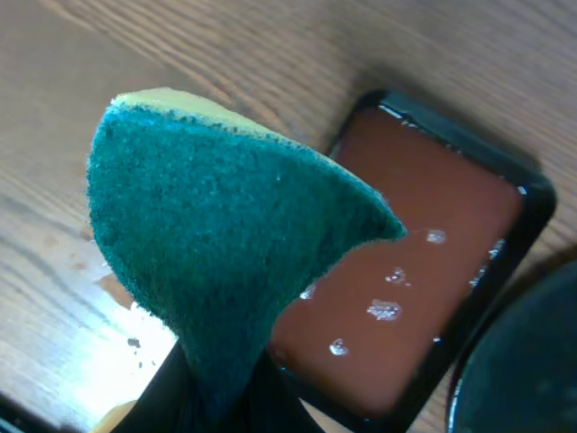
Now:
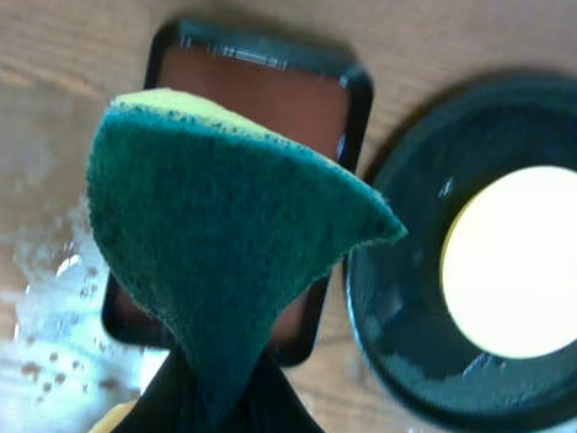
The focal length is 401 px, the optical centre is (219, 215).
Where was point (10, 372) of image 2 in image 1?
[118, 338]
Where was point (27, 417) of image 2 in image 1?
[115, 384]
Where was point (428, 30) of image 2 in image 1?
out of view
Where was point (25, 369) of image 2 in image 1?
[130, 341]
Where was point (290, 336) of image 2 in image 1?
[380, 413]
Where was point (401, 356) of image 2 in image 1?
out of view
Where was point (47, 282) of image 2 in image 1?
hidden
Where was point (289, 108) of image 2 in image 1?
[455, 198]
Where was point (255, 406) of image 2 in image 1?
on the gripper
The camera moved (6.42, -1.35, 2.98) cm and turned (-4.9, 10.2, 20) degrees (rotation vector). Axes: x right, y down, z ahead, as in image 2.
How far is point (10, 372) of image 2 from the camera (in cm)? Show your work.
Match in image 1: (118, 338)
Lens distortion: small
Corrected for the turn = (118, 338) rotated by (4.9, -10.2, -20) degrees = (88, 347)
Parallax in x = 88 - 10 = 78 px
Pixels from centre = 88 - 219 = -131 px
Depth = (focal length × move right - pixels from centre × move ahead) / parallax = (401 × 6.42 - (-131) × 2.98) / 78 = (2574.42 - (-390.38)) / 78 = 2964.8 / 78 = 38.0 cm
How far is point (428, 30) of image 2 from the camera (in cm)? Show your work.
Match in image 1: out of view, so can't triangulate
Estimated depth ≈ 37.5 cm
